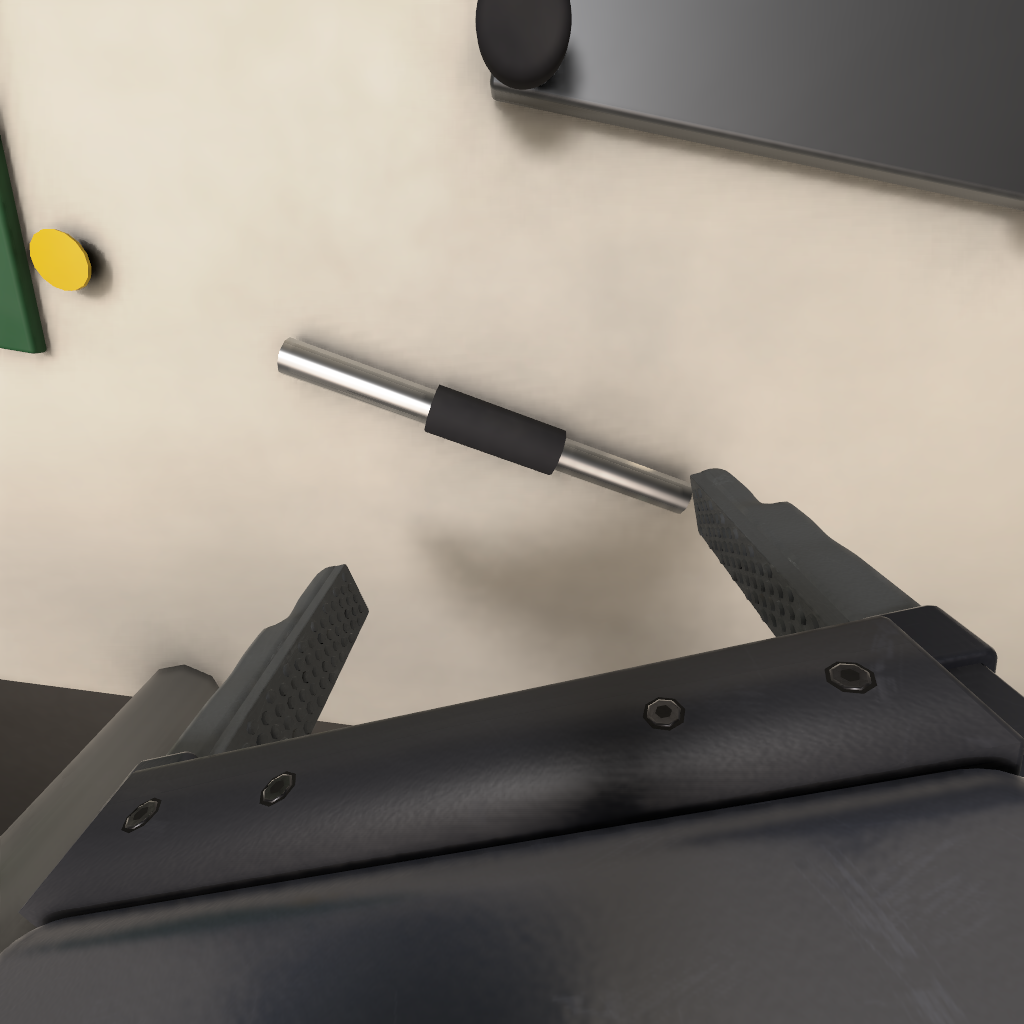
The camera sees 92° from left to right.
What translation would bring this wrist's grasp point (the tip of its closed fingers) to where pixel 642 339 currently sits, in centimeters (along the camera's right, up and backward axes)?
(5.5, 8.6, -5.6)

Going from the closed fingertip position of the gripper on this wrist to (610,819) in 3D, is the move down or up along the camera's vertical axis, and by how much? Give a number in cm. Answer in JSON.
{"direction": "down", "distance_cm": 2.0}

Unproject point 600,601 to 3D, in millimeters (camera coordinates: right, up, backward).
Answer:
(49, -49, -268)

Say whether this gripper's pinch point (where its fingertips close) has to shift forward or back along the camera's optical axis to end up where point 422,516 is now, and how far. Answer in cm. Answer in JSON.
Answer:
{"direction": "forward", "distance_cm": 9.3}

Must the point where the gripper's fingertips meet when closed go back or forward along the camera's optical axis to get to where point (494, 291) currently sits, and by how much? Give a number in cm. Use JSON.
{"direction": "forward", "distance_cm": 4.9}

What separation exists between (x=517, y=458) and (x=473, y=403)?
3.1 cm

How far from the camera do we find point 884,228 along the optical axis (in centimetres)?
19.3

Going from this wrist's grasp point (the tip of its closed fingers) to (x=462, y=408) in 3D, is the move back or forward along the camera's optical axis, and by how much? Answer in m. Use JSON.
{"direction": "forward", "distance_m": 0.053}

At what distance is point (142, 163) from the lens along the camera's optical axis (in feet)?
0.61

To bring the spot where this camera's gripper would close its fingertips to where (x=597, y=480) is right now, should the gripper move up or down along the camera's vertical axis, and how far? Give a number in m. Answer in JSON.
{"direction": "up", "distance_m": 0.026}

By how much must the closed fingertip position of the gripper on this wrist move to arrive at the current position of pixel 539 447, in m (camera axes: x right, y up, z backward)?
(0.010, 0.040, -0.058)

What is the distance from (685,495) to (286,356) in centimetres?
18.4

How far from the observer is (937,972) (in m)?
0.03

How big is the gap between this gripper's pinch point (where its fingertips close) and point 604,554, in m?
0.11

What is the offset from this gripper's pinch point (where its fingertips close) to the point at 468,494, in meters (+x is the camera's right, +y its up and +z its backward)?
(-0.024, 0.020, -0.087)

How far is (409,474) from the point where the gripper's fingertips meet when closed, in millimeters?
103

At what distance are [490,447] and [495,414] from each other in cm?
1.4

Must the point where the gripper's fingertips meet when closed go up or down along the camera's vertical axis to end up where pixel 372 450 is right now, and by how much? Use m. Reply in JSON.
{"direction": "up", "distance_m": 0.041}

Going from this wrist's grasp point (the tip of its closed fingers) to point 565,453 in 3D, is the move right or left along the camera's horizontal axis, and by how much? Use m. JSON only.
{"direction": "right", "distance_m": 0.022}

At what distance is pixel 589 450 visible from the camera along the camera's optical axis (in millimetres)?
221
